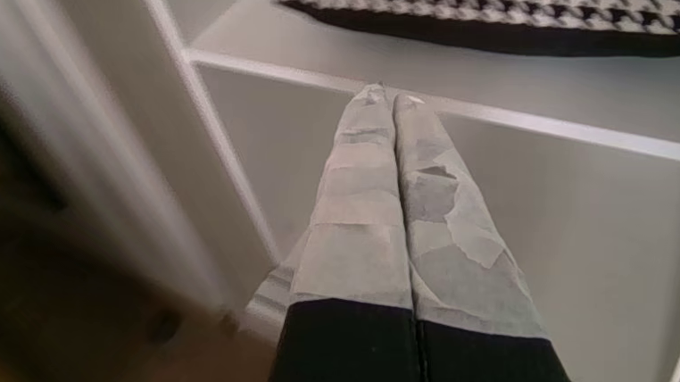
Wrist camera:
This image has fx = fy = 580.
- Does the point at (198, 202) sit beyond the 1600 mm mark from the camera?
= nope
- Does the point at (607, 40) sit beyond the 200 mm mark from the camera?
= yep
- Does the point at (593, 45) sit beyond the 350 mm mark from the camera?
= yep
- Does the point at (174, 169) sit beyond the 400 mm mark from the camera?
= yep
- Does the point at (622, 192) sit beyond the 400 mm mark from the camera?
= yep
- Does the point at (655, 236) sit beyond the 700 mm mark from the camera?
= yep
